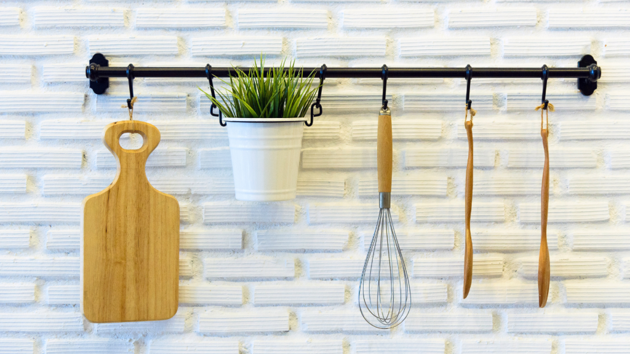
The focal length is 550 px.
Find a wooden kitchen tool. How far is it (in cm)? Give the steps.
Location: (130, 239)
Edge pixels: (128, 321), (131, 120)
Span in the image = √((131 - 128)² + (321 - 120)²) = 201 px
Actual span ≈ 28.4 cm
Depth = focal length · actual span / span in the image = 550 · 28.4 / 201 = 77.7 cm
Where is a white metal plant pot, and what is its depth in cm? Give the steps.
Location: (265, 157)
Edge pixels: (264, 118), (266, 201)
Span in the image = √((266 - 264)² + (201 - 118)²) = 83 px
Actual span ≈ 11.0 cm
Depth = focal length · actual span / span in the image = 550 · 11.0 / 83 = 72.9 cm
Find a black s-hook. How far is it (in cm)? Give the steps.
Location: (318, 96)
Edge pixels: (310, 126), (325, 64)
Span in the image = √((325 - 310)² + (126 - 64)²) = 64 px
Actual span ≈ 8.9 cm
Depth = focal length · actual span / span in the image = 550 · 8.9 / 64 = 76.5 cm
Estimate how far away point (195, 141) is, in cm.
81.4
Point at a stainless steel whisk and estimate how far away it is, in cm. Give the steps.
Location: (385, 249)
Edge pixels: (385, 105), (385, 328)
Span in the image = 328 - 105 = 223 px
Actual span ≈ 33.7 cm
Depth = focal length · actual span / span in the image = 550 · 33.7 / 223 = 83.1 cm
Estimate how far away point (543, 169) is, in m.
0.79
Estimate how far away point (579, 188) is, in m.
0.82
